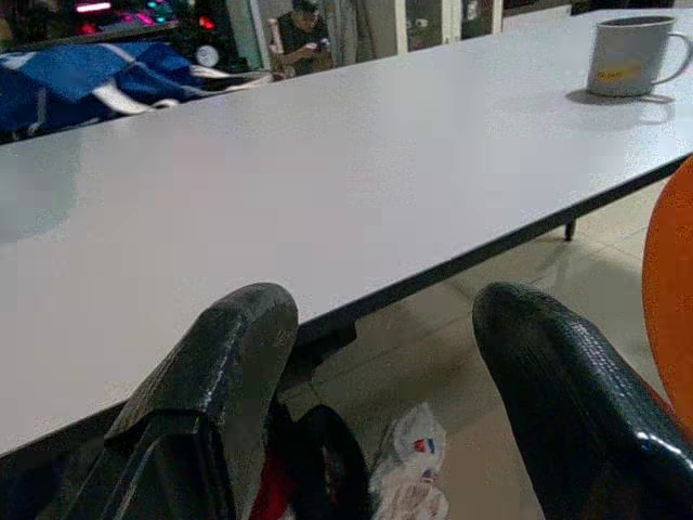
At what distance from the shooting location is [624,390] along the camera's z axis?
2.41 inches

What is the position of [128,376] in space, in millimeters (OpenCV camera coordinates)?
(-119, 64, 234)

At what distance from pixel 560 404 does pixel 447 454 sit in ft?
3.216

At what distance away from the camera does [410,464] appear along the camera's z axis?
35.62 inches

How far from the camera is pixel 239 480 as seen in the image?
2.72 inches

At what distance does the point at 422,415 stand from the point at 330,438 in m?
0.239

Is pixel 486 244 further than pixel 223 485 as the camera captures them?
Yes

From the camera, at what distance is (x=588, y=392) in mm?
62

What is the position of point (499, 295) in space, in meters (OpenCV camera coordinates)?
(0.032, 0.008, 0.095)

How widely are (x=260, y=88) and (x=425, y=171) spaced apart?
1.882 feet

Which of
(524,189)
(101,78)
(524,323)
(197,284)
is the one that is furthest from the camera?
(101,78)

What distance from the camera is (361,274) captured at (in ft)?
0.954

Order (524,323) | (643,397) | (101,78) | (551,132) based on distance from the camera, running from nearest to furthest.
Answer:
(643,397)
(524,323)
(551,132)
(101,78)

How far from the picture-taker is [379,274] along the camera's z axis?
0.947 feet

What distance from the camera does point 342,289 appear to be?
27.9cm

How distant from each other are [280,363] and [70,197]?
481mm

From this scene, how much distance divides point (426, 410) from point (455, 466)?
0.142m

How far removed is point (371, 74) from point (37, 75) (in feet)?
2.013

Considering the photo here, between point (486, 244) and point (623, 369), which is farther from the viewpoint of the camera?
point (486, 244)

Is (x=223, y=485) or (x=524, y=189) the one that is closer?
(x=223, y=485)

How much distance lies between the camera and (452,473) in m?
0.906

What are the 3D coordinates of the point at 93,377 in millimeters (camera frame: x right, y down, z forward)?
(-139, 66, 236)

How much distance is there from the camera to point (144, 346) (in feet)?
0.833
